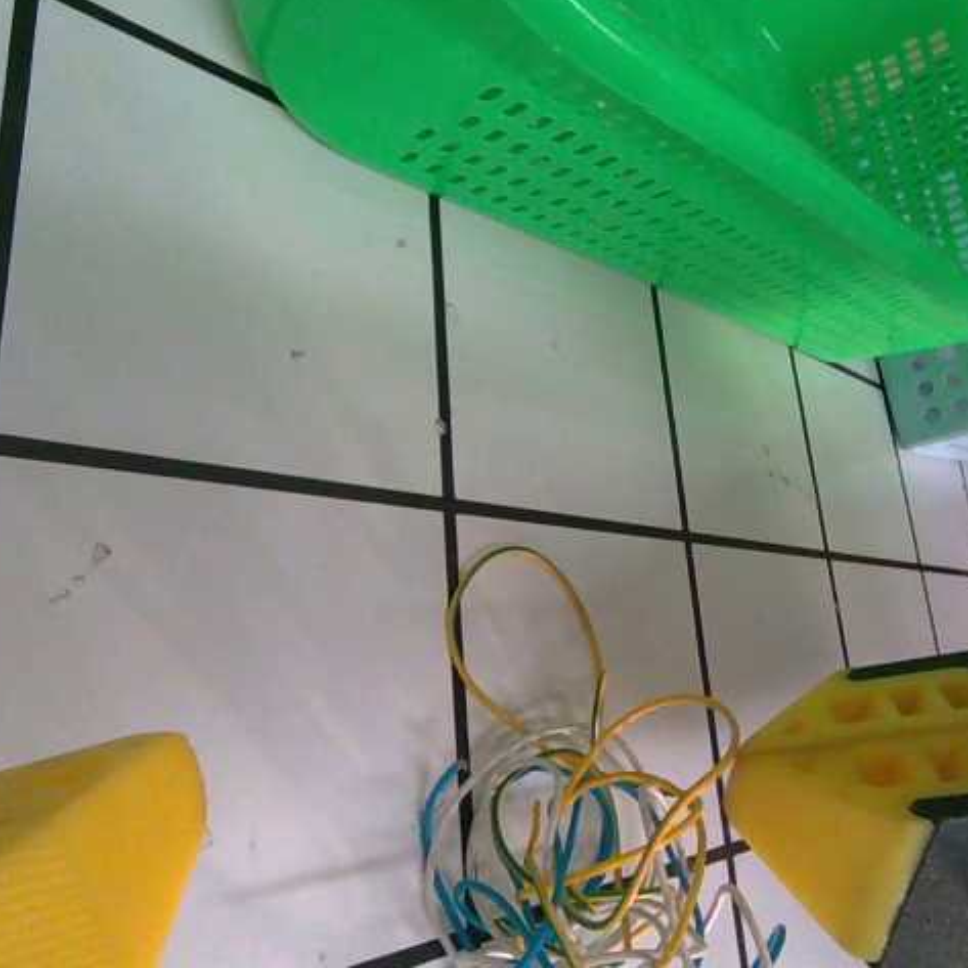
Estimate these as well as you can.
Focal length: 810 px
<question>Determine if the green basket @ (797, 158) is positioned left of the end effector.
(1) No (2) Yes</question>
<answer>1</answer>
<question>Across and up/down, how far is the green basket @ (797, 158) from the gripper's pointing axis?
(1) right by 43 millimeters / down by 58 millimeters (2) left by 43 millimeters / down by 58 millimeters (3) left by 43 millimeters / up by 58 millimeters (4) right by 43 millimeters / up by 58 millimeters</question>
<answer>4</answer>
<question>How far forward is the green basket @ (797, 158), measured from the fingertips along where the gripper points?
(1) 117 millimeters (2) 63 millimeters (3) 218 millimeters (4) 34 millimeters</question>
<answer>1</answer>
